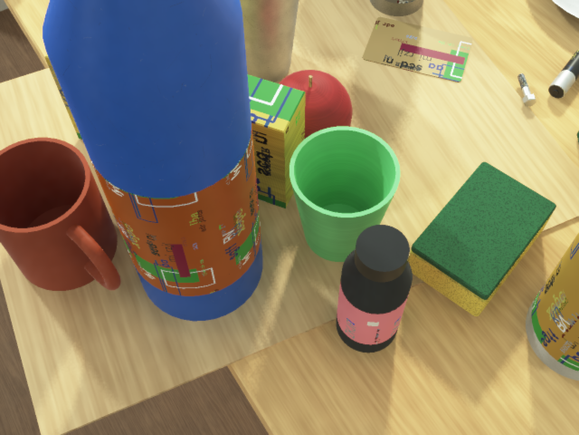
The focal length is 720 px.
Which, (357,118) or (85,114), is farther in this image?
(357,118)

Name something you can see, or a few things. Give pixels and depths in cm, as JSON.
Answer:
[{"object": "bolt", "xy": [526, 91], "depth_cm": 59.0}, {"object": "sponge", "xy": [479, 237], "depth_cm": 48.9}, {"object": "cup", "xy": [342, 186], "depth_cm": 52.4}, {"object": "card", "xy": [418, 49], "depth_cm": 62.4}]

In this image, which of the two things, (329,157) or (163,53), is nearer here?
(163,53)

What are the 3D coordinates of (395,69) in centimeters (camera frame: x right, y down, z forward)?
(9.0, -12.6, 61.4)

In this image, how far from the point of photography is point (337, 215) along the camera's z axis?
0.45 metres

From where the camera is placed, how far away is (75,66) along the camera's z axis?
0.30 metres

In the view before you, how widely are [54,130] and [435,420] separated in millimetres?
367

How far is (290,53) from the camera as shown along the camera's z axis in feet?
1.96

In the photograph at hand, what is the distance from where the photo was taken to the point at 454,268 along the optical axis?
0.48 m

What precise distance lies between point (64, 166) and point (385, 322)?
0.794ft

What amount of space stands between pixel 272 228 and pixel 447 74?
8.21 inches

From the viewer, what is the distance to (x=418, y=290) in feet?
1.67

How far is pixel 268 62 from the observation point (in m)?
0.58

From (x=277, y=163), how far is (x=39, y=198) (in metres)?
0.18

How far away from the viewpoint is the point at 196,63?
29.9 centimetres

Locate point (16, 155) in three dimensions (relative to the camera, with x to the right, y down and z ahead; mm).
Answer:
(-181, -41, 478)

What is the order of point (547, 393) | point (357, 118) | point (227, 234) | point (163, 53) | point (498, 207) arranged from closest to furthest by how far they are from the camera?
1. point (163, 53)
2. point (227, 234)
3. point (547, 393)
4. point (498, 207)
5. point (357, 118)

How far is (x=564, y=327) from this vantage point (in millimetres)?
436
